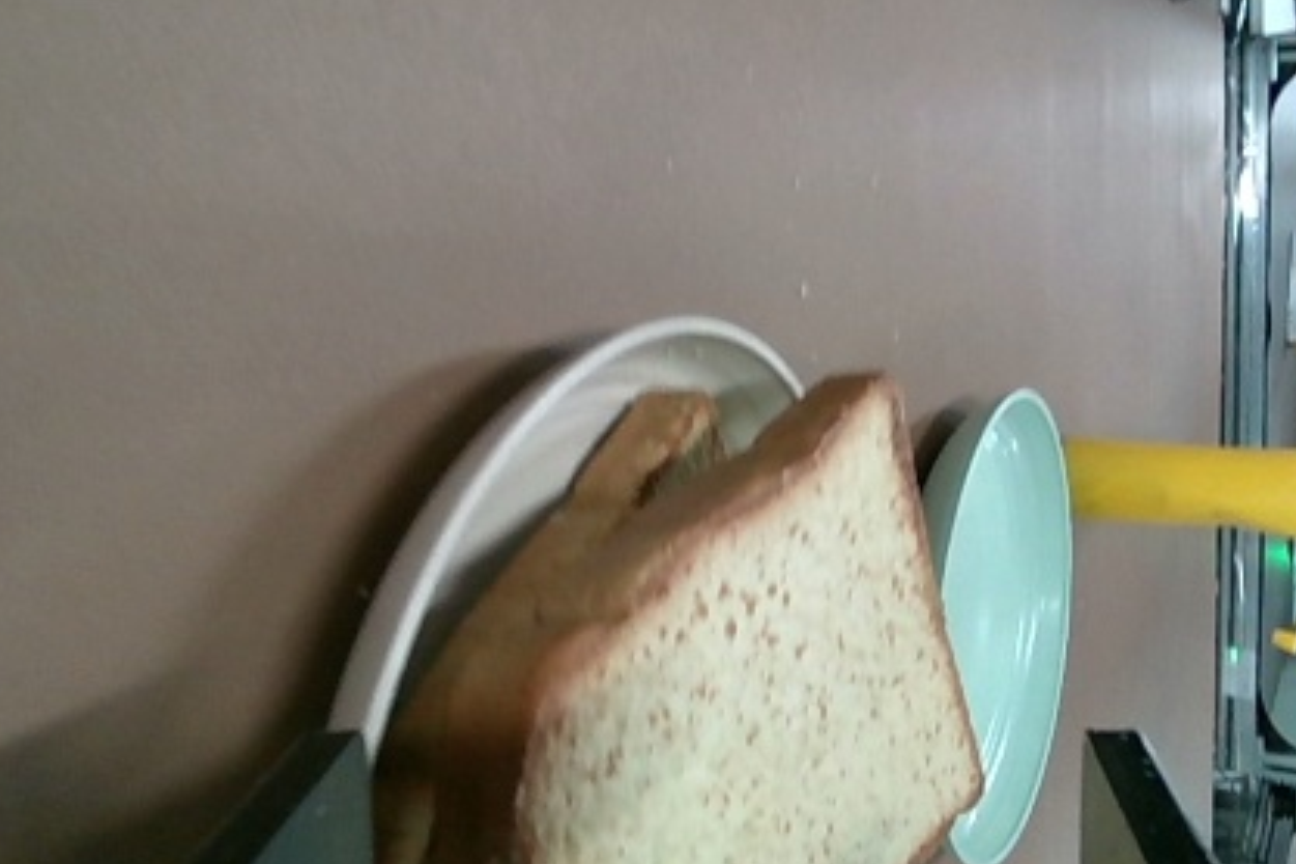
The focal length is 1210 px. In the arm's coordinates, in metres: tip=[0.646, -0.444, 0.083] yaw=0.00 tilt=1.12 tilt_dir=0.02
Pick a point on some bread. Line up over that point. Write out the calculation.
Bread: pixel (675, 790)
Going straight down, the gripper lands at: (259, 655)
Offset right in the picture ~ 0.041 m
Offset up in the picture ~ -0.031 m
Picture right, in the arm's axes = (cos(yaw), sin(yaw)) = (cos(0.00), sin(0.00)) = (1.000, 0.000)
Picture up, in the arm's axes = (-sin(yaw), cos(yaw)) = (0.000, 1.000)
Move = offset right * picture right + offset up * picture up = 0.041 * (1.000, 0.000) + (-0.031) * (0.000, 1.000) = (0.041, -0.031) m
Target = tip + move = (0.646, -0.444) + (0.041, -0.031) = (0.687, -0.475) m
Length of the move = sqrt(0.041**2 + (-0.031)**2) = 0.051 m
Lined up already (within 0.02 m)? 0.051 >= 0.02, so no
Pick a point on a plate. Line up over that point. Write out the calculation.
Plate: pixel (999, 501)
Going straight down, the gripper lands at: (259, 655)
Offset right in the picture ~ 0.403 m
Offset up in the picture ~ -0.063 m (as if seen from straight overhead; perspective puts the point's pixel above the landing spot)
Picture right, in the arm's axes = (cos(yaw), sin(yaw)) = (cos(0.00), sin(0.00)) = (1.000, 0.000)
Picture up, in the arm's axes = (-sin(yaw), cos(yaw)) = (0.000, 1.000)
Move = offset right * picture right + offset up * picture up = 0.403 * (1.000, 0.000) + (-0.063) * (0.000, 1.000) = (0.403, -0.063) m
Target = tip + move = (0.646, -0.444) + (0.403, -0.063) = (1.049, -0.507) m
Length of the move = sqrt(0.403**2 + (-0.063)**2) = 0.408 m
Lined up already (within 0.02 m)? 0.408 >= 0.02, so no
